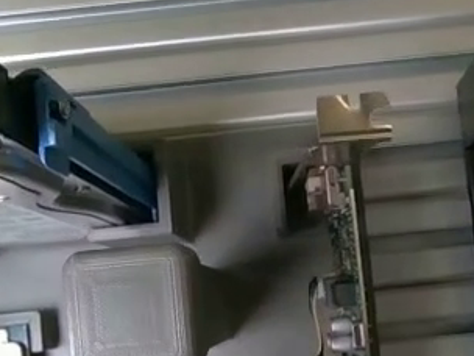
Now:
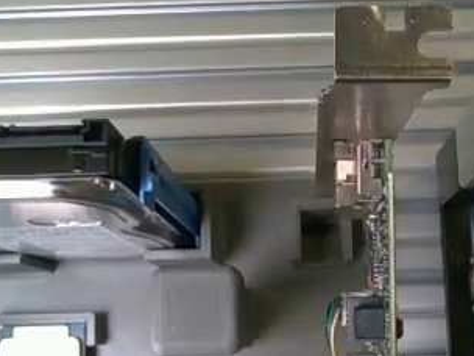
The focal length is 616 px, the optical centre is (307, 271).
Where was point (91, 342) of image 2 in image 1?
[37, 347]
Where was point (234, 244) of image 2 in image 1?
[206, 214]
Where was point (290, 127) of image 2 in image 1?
[268, 61]
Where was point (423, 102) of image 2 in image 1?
[432, 18]
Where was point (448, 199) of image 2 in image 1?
out of view
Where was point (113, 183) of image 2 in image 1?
out of view
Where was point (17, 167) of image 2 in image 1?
out of view
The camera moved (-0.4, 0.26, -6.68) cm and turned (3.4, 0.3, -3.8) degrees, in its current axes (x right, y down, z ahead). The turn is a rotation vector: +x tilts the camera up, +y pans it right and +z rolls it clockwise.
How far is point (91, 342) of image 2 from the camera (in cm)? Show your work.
Same point in image 1: (37, 347)
Lens distortion: small
Corrected for the turn = (37, 347) rotated by (-3.4, -0.3, 3.8) degrees = (25, 366)
Parallax in x = 25 - 91 = -66 px
Pixels from centre = 25 - 307 = -282 px
Depth = (focal length * move right - pixels from centre * move ahead) / parallax = (616 * (-0.4) - (-282) * (-6.68)) / (-66) = (-246.4 - 1883.76) / (-66) = -2130.16 / (-66) = 32.3 cm
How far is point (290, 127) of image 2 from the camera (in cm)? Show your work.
Same point in image 1: (268, 61)
Lens distortion: small
Corrected for the turn = (268, 61) rotated by (-3.4, -0.3, 3.8) degrees = (278, 99)
Parallax in y = 99 - 127 = -28 px
Pixels from centre = 99 - 271 = -172 px
Depth = (focal length * move down - pixels from centre * move ahead) / parallax = (616 * 0.26 - (-172) * (-6.68)) / (-28) = (160.16 - 1148.96) / (-28) = -988.8 / (-28) = 35.3 cm
